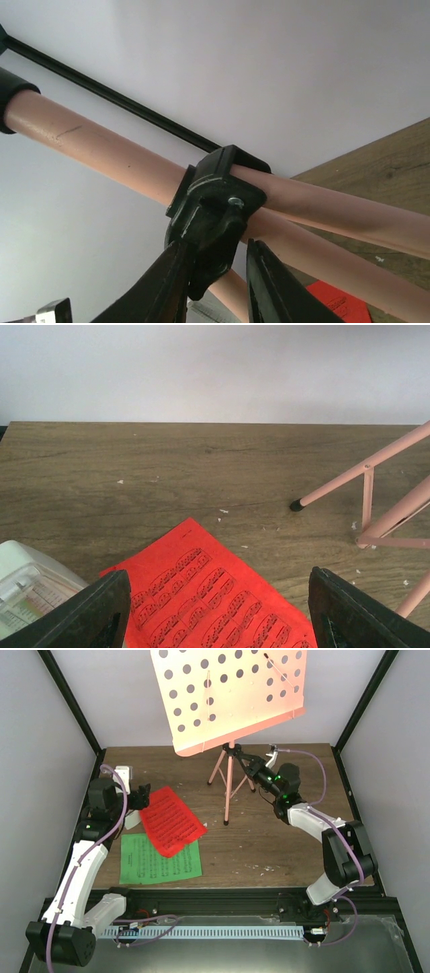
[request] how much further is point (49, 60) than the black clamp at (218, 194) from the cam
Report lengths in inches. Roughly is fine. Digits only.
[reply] 27
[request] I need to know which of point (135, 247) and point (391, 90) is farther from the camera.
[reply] point (135, 247)
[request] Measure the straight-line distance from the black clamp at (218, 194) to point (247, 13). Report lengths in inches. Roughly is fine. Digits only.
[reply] 15
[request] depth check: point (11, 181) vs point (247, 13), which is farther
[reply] point (11, 181)
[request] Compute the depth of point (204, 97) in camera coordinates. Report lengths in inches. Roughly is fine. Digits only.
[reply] 25
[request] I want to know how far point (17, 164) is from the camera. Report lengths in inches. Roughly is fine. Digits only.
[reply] 27
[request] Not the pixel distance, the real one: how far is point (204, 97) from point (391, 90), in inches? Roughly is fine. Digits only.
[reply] 15
